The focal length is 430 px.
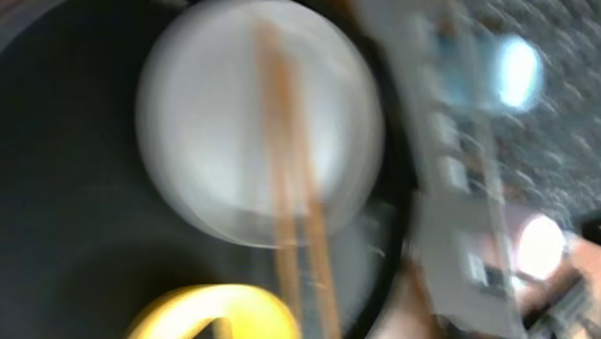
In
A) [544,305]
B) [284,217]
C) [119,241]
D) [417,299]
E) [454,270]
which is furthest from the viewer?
[544,305]

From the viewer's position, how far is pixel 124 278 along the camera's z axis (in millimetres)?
295

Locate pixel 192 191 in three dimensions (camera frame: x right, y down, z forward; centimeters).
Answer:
(-7.6, 1.6, 30.9)

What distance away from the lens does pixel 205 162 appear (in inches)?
12.46

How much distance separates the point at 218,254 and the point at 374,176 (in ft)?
0.519

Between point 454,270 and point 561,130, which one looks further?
point 561,130

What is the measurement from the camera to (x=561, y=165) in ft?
1.706

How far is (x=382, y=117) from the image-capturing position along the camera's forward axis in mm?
383

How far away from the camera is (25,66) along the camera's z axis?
26.6 centimetres

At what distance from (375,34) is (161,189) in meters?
0.226

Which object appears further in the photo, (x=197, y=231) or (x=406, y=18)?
(x=406, y=18)

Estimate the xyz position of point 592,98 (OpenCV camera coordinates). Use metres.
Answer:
(0.391, -0.095, 0.540)

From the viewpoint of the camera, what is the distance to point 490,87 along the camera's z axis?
13.22 inches

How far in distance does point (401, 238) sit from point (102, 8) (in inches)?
12.05

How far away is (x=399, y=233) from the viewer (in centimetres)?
40.5

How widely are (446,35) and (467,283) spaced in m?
0.229

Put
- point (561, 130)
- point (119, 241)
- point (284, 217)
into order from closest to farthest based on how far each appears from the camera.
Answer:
point (119, 241) → point (284, 217) → point (561, 130)

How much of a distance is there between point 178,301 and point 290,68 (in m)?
0.195

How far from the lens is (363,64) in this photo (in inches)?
14.51

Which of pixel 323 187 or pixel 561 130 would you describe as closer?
pixel 323 187

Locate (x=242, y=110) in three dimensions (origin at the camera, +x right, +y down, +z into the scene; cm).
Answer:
(-4.4, -4.4, 33.0)

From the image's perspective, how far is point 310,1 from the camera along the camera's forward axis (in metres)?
0.338

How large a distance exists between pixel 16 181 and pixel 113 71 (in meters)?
0.089
